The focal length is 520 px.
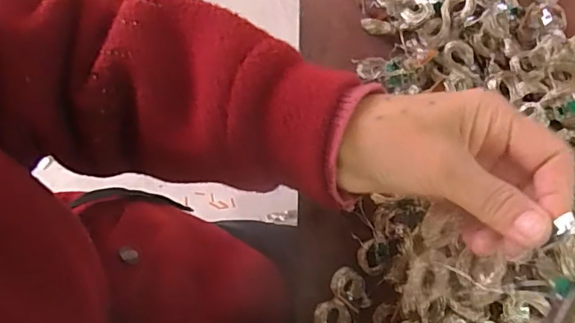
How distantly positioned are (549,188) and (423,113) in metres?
0.068

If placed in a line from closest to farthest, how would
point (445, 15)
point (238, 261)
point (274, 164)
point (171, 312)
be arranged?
point (274, 164) < point (445, 15) < point (171, 312) < point (238, 261)

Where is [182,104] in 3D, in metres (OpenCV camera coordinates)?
(-0.056, -0.031, 0.286)

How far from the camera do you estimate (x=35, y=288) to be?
0.283 metres

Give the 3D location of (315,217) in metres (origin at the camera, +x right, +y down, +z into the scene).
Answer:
(0.023, 0.046, 0.420)

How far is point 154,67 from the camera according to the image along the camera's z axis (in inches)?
11.34

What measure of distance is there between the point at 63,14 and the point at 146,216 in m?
0.263

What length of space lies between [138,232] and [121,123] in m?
0.225

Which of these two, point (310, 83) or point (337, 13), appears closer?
point (310, 83)

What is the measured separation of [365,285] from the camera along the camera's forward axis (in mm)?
384

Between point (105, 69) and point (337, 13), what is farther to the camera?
point (337, 13)

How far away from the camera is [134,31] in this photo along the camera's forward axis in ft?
0.961

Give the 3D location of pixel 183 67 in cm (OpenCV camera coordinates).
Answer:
(-5.6, -5.0, 28.5)

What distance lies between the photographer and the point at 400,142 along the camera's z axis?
0.246m

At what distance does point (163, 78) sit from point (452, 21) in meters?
0.251

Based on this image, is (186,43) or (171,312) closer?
(186,43)

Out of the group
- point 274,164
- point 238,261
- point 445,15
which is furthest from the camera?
point 238,261

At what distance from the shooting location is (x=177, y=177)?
0.359 meters

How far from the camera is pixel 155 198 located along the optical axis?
593mm

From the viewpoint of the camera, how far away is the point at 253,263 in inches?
21.84

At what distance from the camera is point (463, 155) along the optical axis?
9.43 inches

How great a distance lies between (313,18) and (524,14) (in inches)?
6.90

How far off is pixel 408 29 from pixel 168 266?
306 mm
